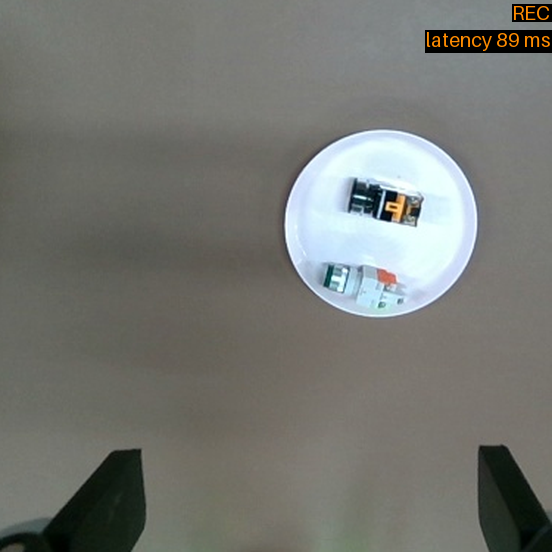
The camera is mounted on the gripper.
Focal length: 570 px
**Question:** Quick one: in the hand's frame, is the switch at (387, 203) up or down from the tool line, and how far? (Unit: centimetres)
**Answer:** Up: 6.0 cm.

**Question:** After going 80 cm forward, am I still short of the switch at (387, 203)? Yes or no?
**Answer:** No.

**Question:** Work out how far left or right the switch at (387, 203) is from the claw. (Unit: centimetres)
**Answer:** Right: 5.2 cm.

